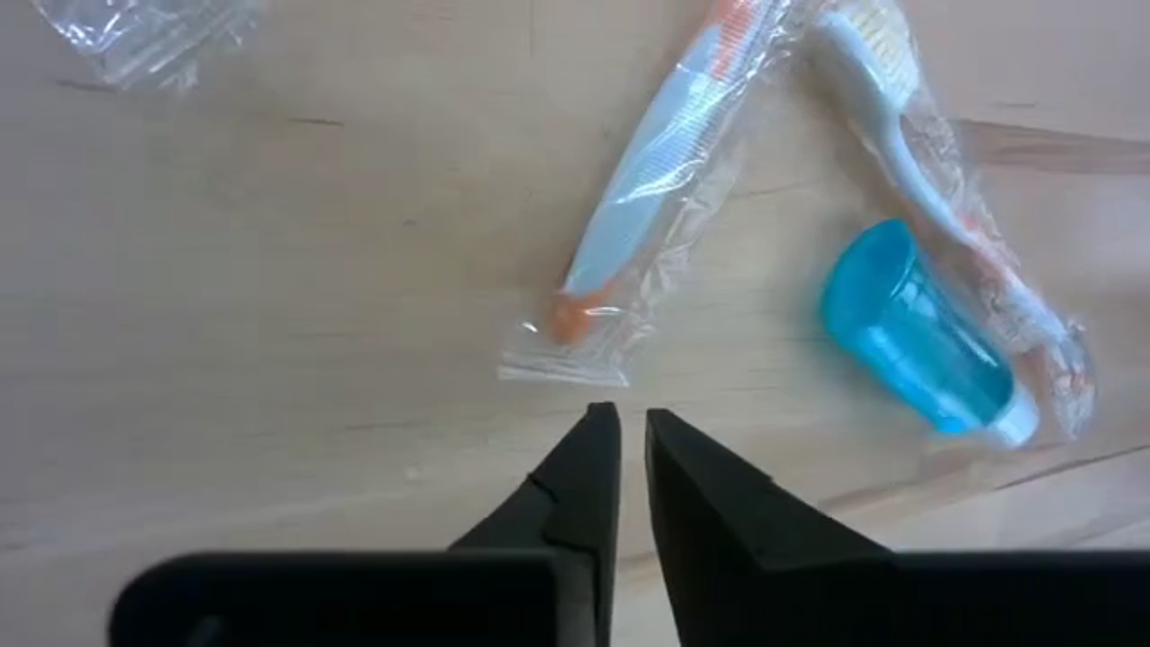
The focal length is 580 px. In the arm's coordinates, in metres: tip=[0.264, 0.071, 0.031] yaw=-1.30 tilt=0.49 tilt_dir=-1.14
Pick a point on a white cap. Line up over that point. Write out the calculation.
White cap: at (1012, 428)
Where the gripper would land: (568, 384)
Gap right in the image: about 0.135 m
Gap up in the image: about -0.028 m
Image right, in the arm's axes = (cos(yaw), sin(yaw)) = (cos(-1.30), sin(-1.30)) = (0.267, -0.964)
Image up, in the arm's axes = (-sin(yaw), cos(yaw)) = (0.964, 0.267)
Move = gap right * image right + gap up * image up = 0.135 * (0.267, -0.964) + (-0.028) * (0.964, 0.267) = (0.009, -0.138) m
Target = tip + move = (0.264, 0.071) + (0.009, -0.138) = (0.273, -0.067) m
Length of the move = sqrt(0.009^2 + (-0.138)^2) = 0.138 m
Lined up before moving (within 0.02 m)? 0.138 >= 0.02, so no
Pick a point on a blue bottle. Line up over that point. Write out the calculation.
Blue bottle: at (892, 317)
Where the gripper would land: (568, 384)
Gap right in the image: about 0.079 m
Gap up in the image: about 0.011 m
Image right, in the arm's axes = (cos(yaw), sin(yaw)) = (cos(-1.30), sin(-1.30)) = (0.267, -0.964)
Image up, in the arm's axes = (-sin(yaw), cos(yaw)) = (0.964, 0.267)
Move = gap right * image right + gap up * image up = 0.079 * (0.267, -0.964) + 0.011 * (0.964, 0.267) = (0.032, -0.073) m
Target = tip + move = (0.264, 0.071) + (0.032, -0.073) = (0.296, -0.002) m
Length of the move = sqrt(0.032^2 + (-0.073)^2) = 0.080 m
Lined up before moving (within 0.02 m)? 0.080 >= 0.02, so no
